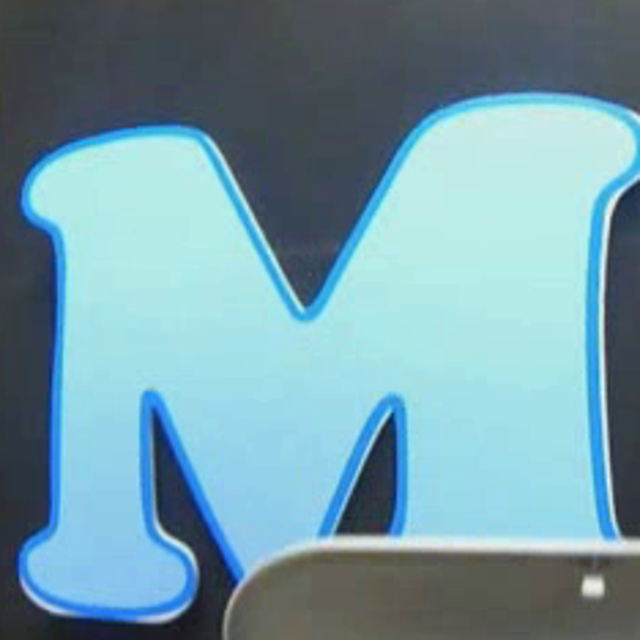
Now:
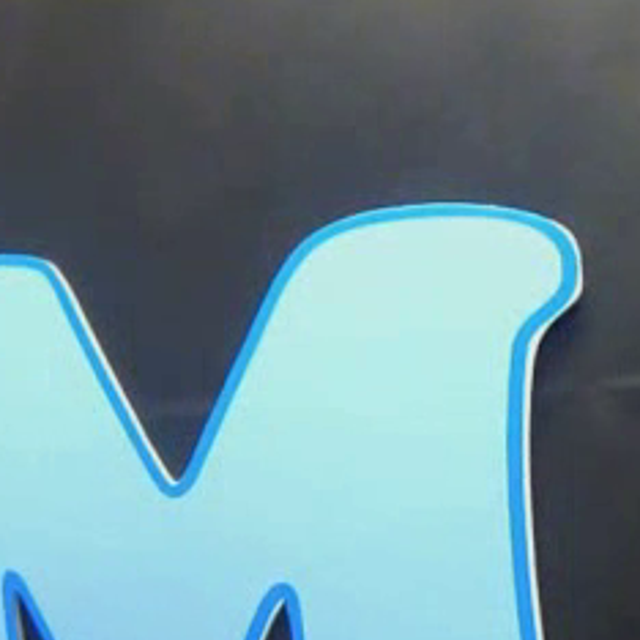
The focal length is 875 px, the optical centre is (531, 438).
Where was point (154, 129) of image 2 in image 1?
[295, 33]
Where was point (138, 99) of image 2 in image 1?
[280, 9]
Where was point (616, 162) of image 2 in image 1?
out of view
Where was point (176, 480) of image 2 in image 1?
[307, 309]
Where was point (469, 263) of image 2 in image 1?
[560, 141]
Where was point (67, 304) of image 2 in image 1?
[218, 166]
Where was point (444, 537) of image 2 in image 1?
[531, 359]
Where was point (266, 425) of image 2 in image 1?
[387, 265]
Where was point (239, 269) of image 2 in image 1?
[365, 142]
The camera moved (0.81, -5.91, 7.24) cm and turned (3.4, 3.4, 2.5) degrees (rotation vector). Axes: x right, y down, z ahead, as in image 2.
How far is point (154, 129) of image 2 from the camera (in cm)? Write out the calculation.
Same point in image 1: (295, 33)
Lens distortion: too large to triangulate
Depth by eye: about 34.8 cm
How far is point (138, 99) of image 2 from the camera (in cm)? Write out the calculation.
Same point in image 1: (280, 9)
Lens distortion: too large to triangulate
Depth by eye: about 34.9 cm
